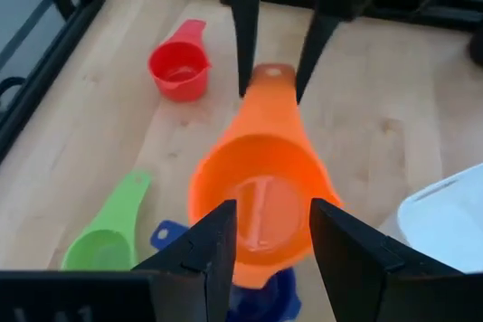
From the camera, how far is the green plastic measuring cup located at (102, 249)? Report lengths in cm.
From the lens, the green plastic measuring cup located at (102, 249) is about 29.8 cm away.
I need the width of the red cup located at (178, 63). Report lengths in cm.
The real width of the red cup located at (178, 63) is roughly 7.6 cm.
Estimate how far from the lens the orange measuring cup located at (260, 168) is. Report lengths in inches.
From where the picture was taken, the orange measuring cup located at (260, 168) is about 7.7 in away.
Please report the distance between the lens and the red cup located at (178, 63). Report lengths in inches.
The camera is separated from the red cup located at (178, 63) by 15.7 in.
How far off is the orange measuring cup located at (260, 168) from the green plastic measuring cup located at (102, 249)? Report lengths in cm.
Between the green plastic measuring cup located at (102, 249) and the orange measuring cup located at (260, 168), the distance is 20.6 cm.
